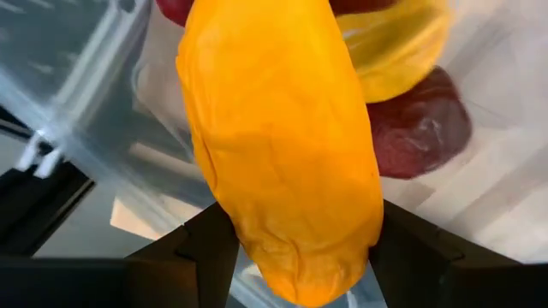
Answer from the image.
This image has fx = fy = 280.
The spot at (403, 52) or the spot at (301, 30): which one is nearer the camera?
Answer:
The nearer one is the spot at (301, 30).
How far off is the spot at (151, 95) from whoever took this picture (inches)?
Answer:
Estimated at 10.3 inches.
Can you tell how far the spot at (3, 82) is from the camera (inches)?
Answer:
The spot at (3, 82) sits about 9.7 inches away.
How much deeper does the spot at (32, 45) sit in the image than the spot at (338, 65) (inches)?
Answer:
The gap is 6.8 inches.
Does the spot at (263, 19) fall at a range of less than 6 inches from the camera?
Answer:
yes
